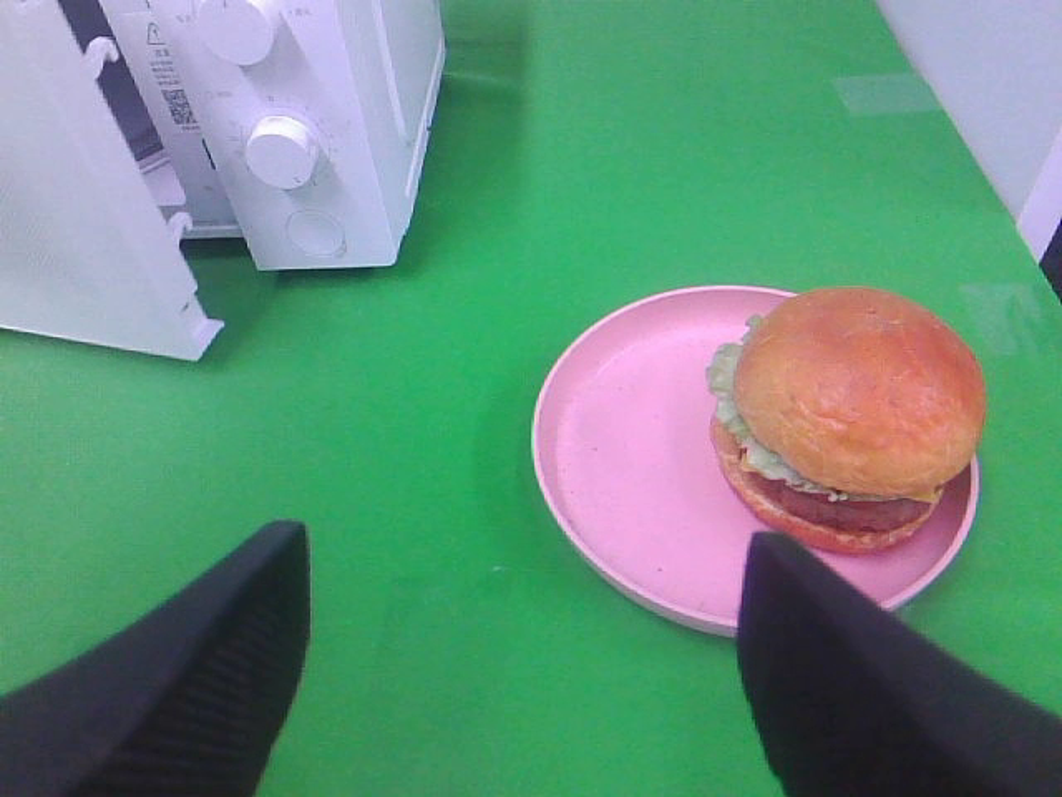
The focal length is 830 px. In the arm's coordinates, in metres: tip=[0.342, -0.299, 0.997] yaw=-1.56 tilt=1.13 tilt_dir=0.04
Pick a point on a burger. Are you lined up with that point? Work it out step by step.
Burger: pixel (847, 417)
Going straight down, the gripper lands: below the image
Offset right in the image ≈ 0.121 m
Offset up in the image ≈ 0.154 m
Image right, in the arm's axes = (cos(yaw), sin(yaw)) = (cos(-1.56), sin(-1.56)) = (0.011, -1.000)
Image up, in the arm's axes = (-sin(yaw), cos(yaw)) = (1.000, 0.011)
Move = offset right × image right + offset up × image up = 0.121 × (0.011, -1.000) + 0.154 × (1.000, 0.011) = (0.155, -0.119) m
New position = tip + move = (0.342, -0.299) + (0.155, -0.119) = (0.497, -0.418) m
Length of the move = √(0.155² + (-0.119)²) = 0.195 m
Lined up (within 0.02 m)? 0.195 ≥ 0.02, so no
